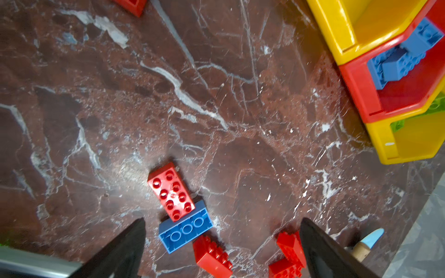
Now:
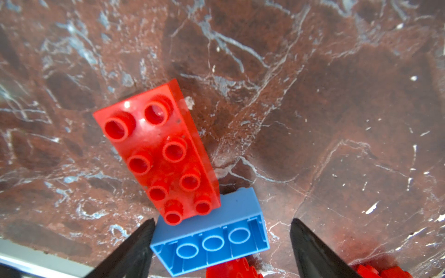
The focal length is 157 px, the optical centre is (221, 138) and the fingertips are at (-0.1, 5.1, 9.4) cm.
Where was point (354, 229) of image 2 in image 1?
[266, 211]
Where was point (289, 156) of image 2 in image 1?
[222, 181]
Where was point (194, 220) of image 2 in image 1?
[182, 217]
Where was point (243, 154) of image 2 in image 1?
[202, 184]
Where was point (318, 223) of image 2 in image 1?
[246, 211]
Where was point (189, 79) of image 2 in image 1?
[176, 160]
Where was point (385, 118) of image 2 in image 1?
[255, 158]
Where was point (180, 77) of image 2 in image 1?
[173, 160]
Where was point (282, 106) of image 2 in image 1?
[213, 162]
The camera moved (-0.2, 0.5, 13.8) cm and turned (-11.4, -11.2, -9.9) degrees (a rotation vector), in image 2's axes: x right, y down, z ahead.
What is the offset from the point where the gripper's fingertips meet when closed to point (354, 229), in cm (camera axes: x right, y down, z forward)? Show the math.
Same point in image 1: (266, 211)
Lens distortion: small
Without the rotation = (266, 211) rotated by (11.4, 11.2, 9.9) degrees = (286, 188)
Parallax in x = 286 - 354 = -68 px
Pixels from centre = 286 - 221 = 65 px
Depth = (focal length × move right - pixels from centre × move ahead) / parallax = (157 × (-0.2) - 65 × 13.8) / (-68) = (-31.4 - 897) / (-68) = -928.4 / (-68) = 13.7 cm
Right of the camera ≈ 11.7 cm
Down from the camera ≈ 7.6 cm
From the fingertips = (right, down, depth) - fingertips = (11.7, 7.6, 13.7) - (-0.1, 5.1, 9.4) = (11.8, 2.5, 4.3) cm
Would the fingertips close on that exact spot? no
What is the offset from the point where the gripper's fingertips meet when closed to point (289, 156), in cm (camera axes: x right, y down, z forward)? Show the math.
Same point in image 1: (222, 181)
Lens distortion: small
Without the rotation = (222, 181) rotated by (11.4, 11.2, 9.9) degrees = (248, 151)
Parallax in x = 248 - 289 = -41 px
Pixels from centre = 248 - 221 = 27 px
Depth = (focal length × move right - pixels from centre × move ahead) / parallax = (157 × (-0.2) - 27 × 13.8) / (-41) = (-31.4 - 372.6) / (-41) = -404 / (-41) = 9.9 cm
Right of the camera = (x - centre x) × depth / focal length = (289 - 221) × 9.9 / 157 = 4.3 cm
Down from the camera = (y - centre y) × depth / focal length = (156 - 138) × 9.9 / 157 = 1.1 cm
From the fingertips = (right, down, depth) - fingertips = (4.3, 1.1, 9.9) - (-0.1, 5.1, 9.4) = (4.4, -4.0, 0.5) cm
Would the fingertips close on that exact spot? no
